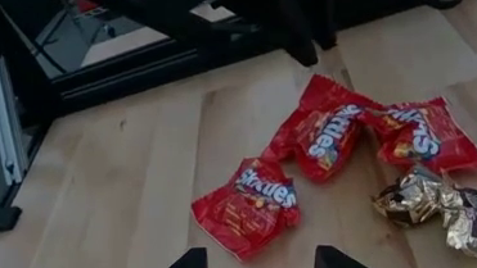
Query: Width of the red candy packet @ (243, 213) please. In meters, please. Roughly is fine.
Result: 0.06 m.
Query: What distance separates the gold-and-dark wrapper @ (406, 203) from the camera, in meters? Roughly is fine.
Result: 0.23 m.
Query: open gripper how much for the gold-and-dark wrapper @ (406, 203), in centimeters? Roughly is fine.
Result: 3 cm.
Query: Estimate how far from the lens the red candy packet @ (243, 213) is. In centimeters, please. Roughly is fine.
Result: 28 cm.
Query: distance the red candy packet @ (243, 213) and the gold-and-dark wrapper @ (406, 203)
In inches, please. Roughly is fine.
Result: 4 in.
